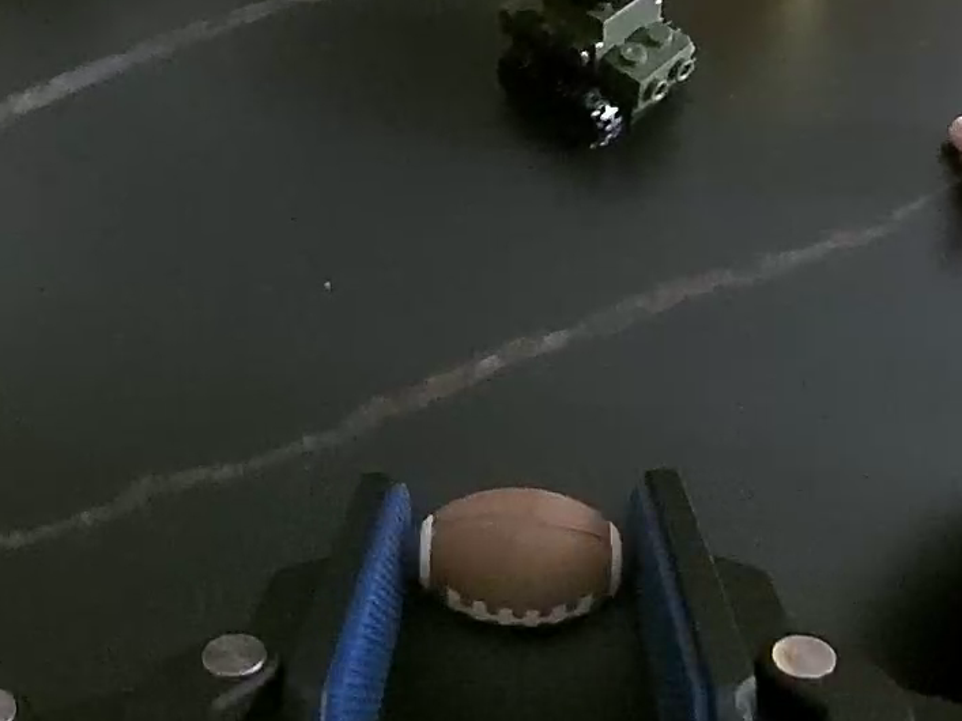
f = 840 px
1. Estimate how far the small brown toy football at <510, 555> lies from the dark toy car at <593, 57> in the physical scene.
9.0cm
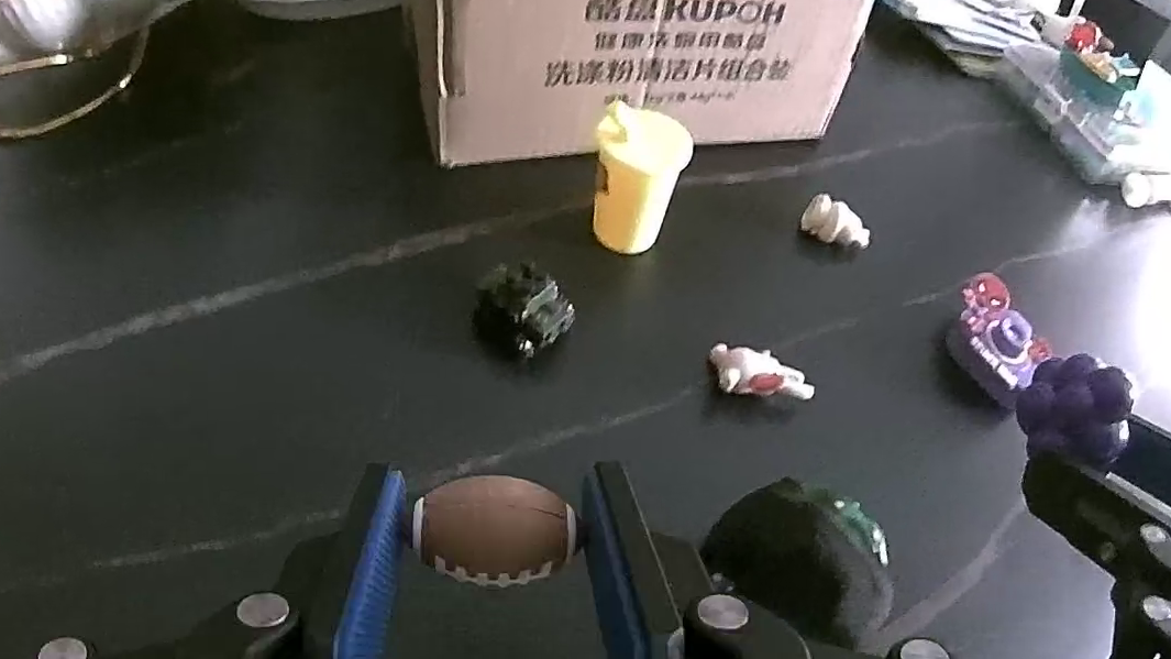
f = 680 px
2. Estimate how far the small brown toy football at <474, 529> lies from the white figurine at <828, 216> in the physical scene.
27.2cm
